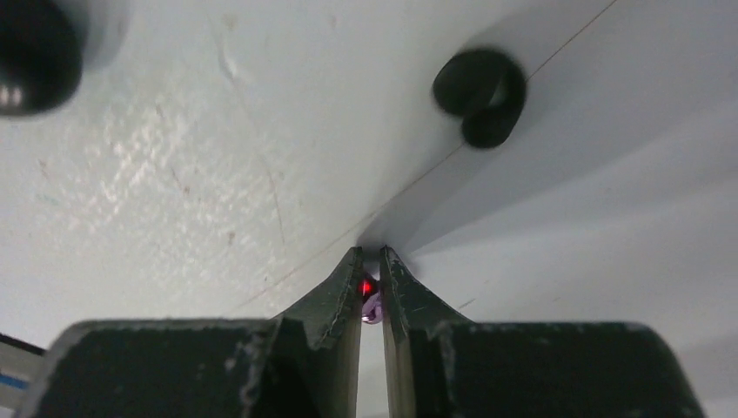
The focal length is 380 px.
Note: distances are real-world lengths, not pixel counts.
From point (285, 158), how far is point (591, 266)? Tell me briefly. Roughly 4.9in.
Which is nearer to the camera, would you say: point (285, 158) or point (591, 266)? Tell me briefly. Point (285, 158), I think.
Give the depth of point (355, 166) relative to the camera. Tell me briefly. The depth is 4.8in.
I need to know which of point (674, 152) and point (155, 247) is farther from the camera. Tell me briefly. Point (155, 247), I'd say.
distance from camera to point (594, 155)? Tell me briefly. Somewhere near 4.5in.
